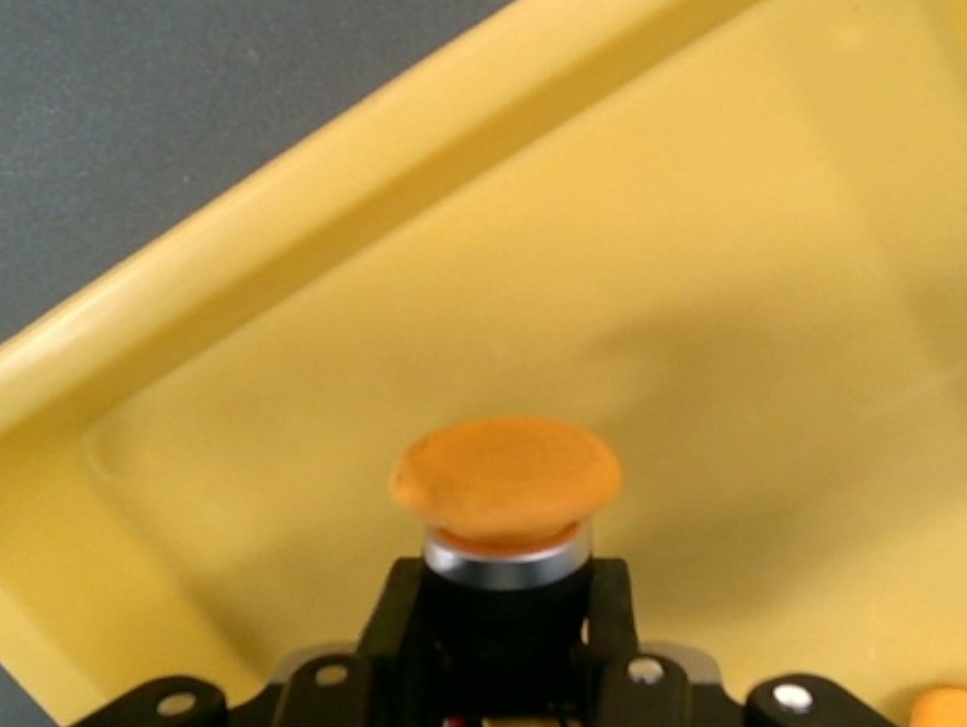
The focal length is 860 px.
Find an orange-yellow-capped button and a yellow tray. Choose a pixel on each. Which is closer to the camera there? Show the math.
Orange-yellow-capped button: pixel (508, 482), depth ≈ 14.2 cm
Yellow tray: pixel (829, 195), depth ≈ 18.2 cm
Depths: 14.2 < 18.2
Answer: orange-yellow-capped button
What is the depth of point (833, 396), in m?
0.20
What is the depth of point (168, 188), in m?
0.19
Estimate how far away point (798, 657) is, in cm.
21.8
